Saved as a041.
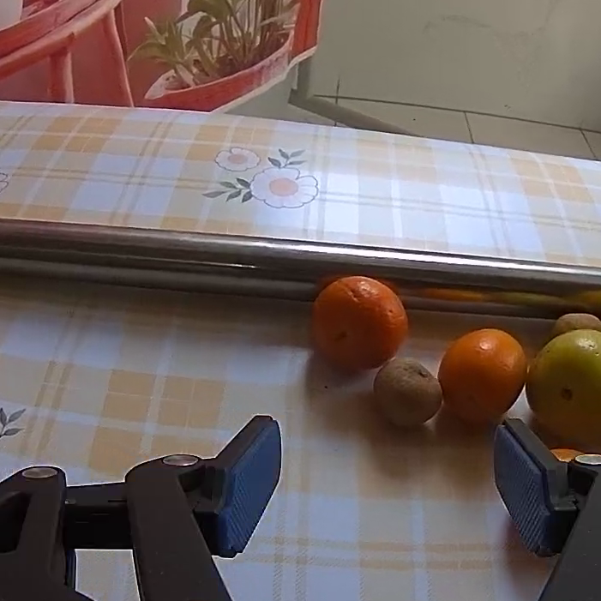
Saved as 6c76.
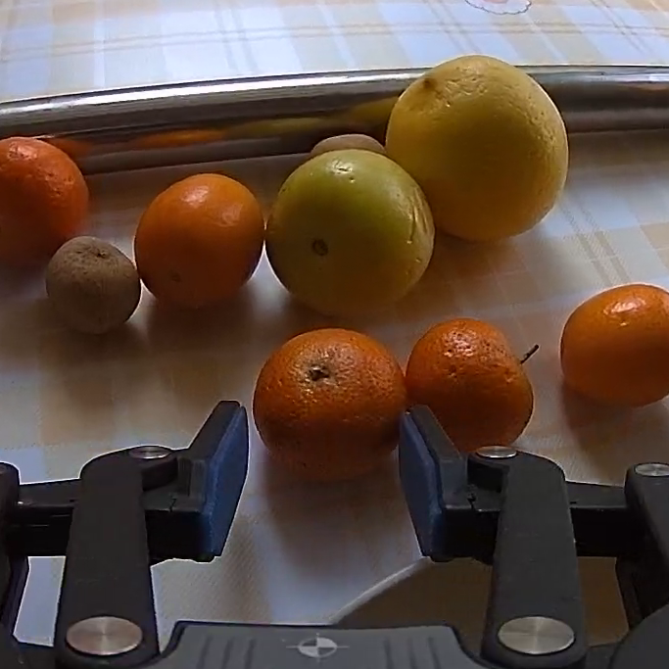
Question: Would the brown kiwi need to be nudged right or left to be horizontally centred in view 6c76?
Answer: right

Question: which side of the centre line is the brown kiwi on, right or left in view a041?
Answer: right

